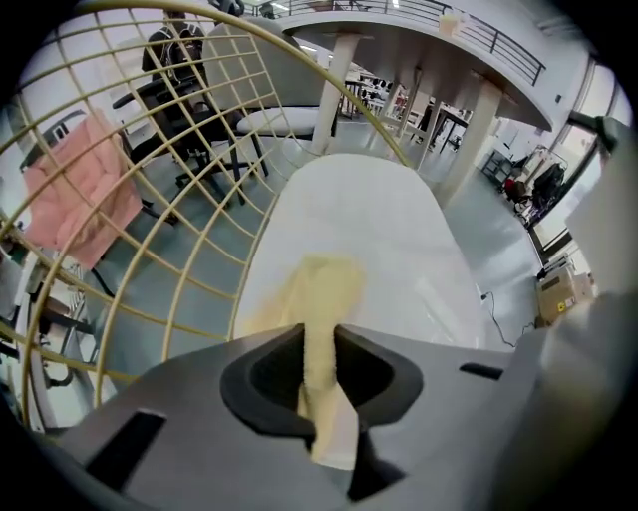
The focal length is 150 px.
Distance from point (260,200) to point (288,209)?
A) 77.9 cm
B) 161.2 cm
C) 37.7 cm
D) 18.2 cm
A
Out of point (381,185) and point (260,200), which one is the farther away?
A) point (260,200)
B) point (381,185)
A
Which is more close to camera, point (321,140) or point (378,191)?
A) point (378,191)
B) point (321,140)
A
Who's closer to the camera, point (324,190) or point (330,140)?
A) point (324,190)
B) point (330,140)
A
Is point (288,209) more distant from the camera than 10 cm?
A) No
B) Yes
B
